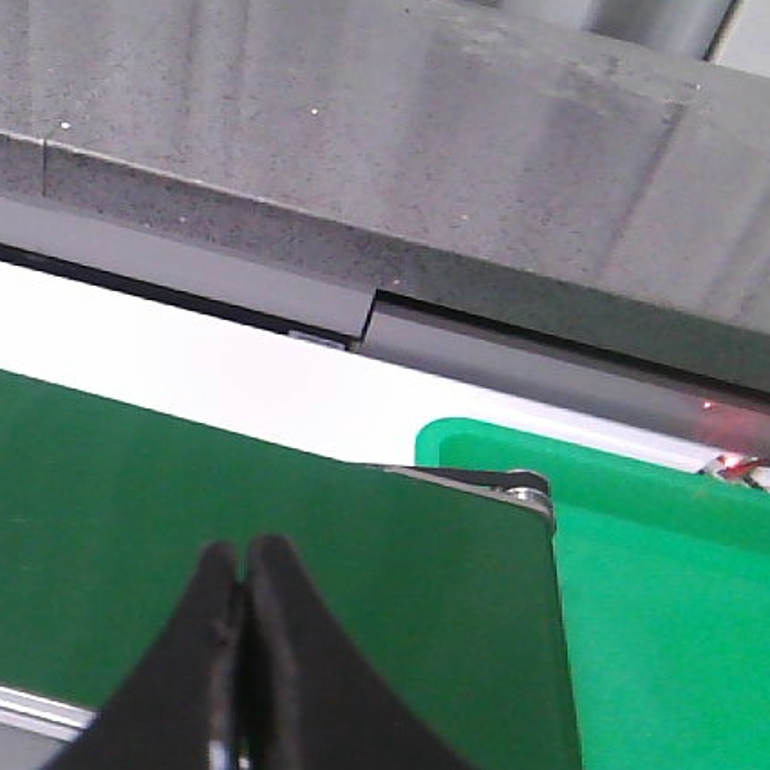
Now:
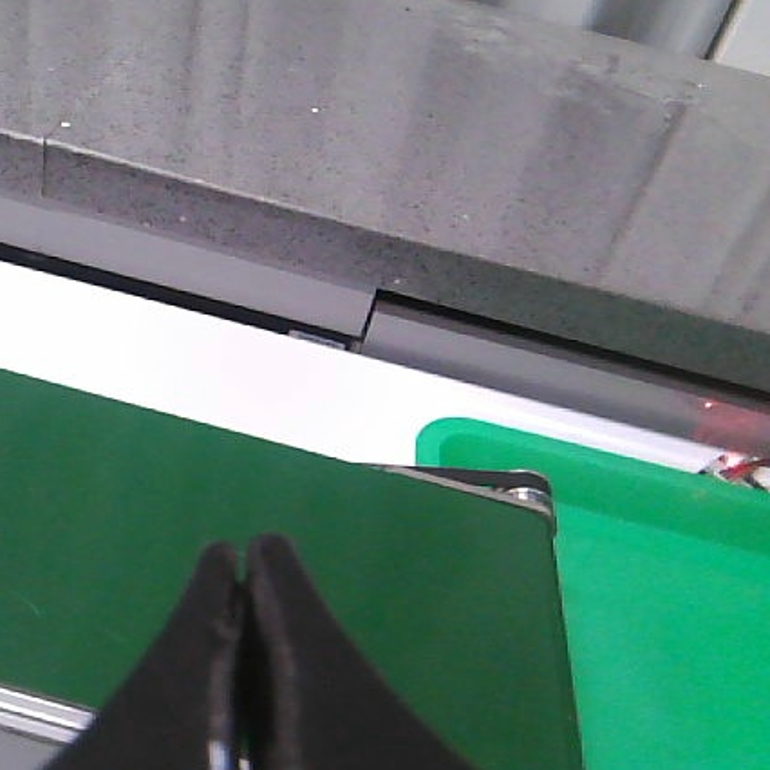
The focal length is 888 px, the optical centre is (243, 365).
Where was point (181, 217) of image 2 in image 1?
[181, 218]
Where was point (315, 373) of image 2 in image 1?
[315, 373]
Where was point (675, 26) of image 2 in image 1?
[673, 27]
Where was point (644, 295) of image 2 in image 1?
[643, 296]
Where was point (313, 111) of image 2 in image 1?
[313, 112]
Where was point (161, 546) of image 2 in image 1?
[162, 546]
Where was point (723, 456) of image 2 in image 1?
[722, 456]
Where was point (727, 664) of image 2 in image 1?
[726, 663]
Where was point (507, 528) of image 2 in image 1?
[505, 528]
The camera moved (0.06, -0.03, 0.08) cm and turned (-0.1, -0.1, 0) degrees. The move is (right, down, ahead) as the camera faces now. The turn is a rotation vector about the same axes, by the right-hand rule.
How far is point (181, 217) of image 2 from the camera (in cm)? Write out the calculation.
Same point in image 1: (181, 218)
Lens distortion: small
Corrected for the turn = (181, 218) rotated by (0.1, 0.1, 0) degrees = (183, 216)
Shift in x = 183 - 181 = 2 px, too small to triangulate
Estimated depth ~ 55.2 cm
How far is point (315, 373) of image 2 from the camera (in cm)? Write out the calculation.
Same point in image 1: (315, 373)
Lens distortion: small
Corrected for the turn = (315, 373) rotated by (0.1, 0.1, 0) degrees = (317, 371)
Shift in x = 317 - 315 = 2 px, too small to triangulate
Estimated depth ~ 57.0 cm
